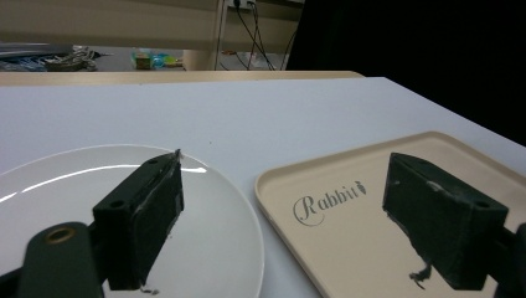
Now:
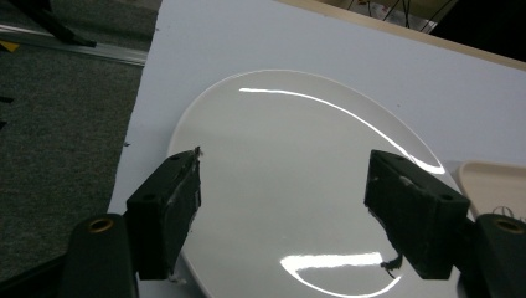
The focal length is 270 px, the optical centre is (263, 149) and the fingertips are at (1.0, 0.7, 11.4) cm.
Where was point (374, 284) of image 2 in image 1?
out of view
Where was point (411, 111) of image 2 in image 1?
[223, 143]
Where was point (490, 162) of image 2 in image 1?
[288, 164]
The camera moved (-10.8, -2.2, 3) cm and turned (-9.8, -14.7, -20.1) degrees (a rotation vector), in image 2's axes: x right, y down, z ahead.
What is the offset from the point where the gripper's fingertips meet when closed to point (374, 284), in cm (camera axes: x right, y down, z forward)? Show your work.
Same point in image 1: out of view, so can't triangulate
Depth by eye: about 15.1 cm
Right of the camera: about 6.3 cm
Down from the camera: about 7.7 cm
From the fingertips = (right, down, depth) - fingertips = (6.3, 7.7, 15.1) - (1.0, 0.7, 11.4) = (5.3, 7.0, 3.7) cm
Between the fingers? no
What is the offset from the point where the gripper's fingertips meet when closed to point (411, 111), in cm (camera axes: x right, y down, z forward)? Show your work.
Same point in image 1: (223, 143)
Lens distortion: small
Without the rotation = (223, 143) rotated by (9.8, 14.7, 20.1) degrees = (304, 95)
Shift in x = 304 - 411 = -107 px
Pixels from centre = 304 - 263 = 41 px
Depth = (focal length * move right - pixels from centre * move ahead) / shift = (270 * (-10.8) - 41 * 3) / (-107) = (-2916 - 123) / (-107) = -3039 / (-107) = 28.4 cm
Right of the camera = (x - centre x) * depth / focal length = (411 - 263) * 28.4 / 270 = 15.6 cm
Down from the camera = (y - centre y) * depth / focal length = (111 - 149) * 28.4 / 270 = -4.0 cm
From the fingertips = (right, down, depth) - fingertips = (15.6, -4.0, 28.4) - (1.0, 0.7, 11.4) = (14.6, -4.7, 17.0) cm
Between the fingers? no
